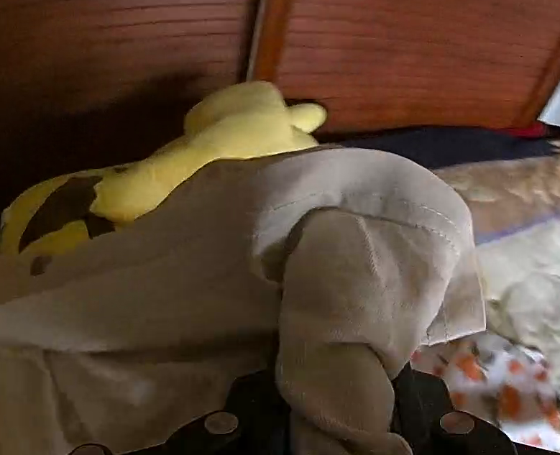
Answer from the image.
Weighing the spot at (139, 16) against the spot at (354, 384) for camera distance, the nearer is the spot at (354, 384).
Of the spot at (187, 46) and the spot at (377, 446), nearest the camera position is the spot at (377, 446).
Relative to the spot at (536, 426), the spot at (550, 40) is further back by 39 centimetres.
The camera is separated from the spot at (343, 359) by 10 centimetres.
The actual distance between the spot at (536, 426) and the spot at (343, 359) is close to 53 centimetres.
